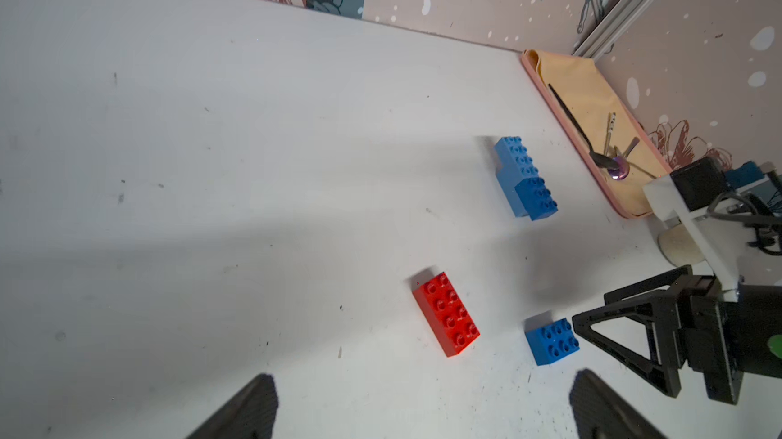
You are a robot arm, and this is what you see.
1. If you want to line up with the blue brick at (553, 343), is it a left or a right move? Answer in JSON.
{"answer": "right"}
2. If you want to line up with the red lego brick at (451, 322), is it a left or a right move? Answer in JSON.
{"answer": "right"}
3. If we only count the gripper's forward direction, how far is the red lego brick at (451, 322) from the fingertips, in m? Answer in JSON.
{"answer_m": 0.14}
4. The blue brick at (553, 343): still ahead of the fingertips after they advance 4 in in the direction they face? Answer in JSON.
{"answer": true}
